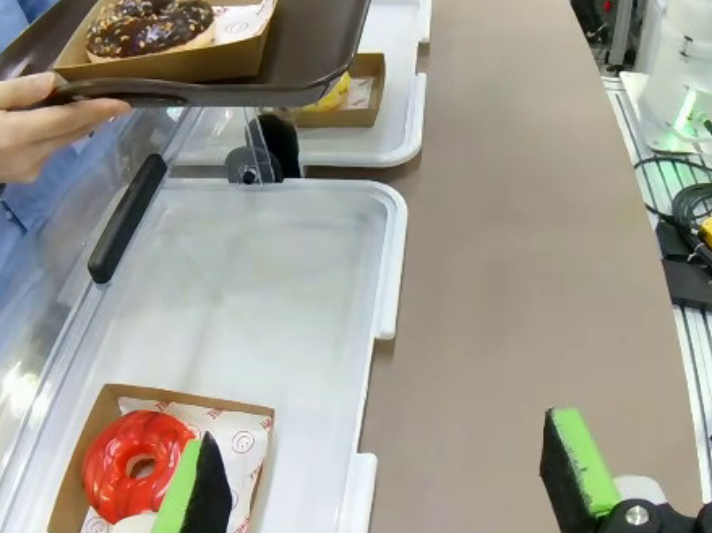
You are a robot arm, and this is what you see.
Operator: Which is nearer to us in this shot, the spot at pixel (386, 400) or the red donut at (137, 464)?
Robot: the red donut at (137, 464)
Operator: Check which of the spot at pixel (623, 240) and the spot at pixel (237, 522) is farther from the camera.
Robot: the spot at pixel (623, 240)
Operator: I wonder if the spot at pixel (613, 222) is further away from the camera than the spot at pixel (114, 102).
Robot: yes
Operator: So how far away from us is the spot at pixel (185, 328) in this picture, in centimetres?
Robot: 47.6 cm
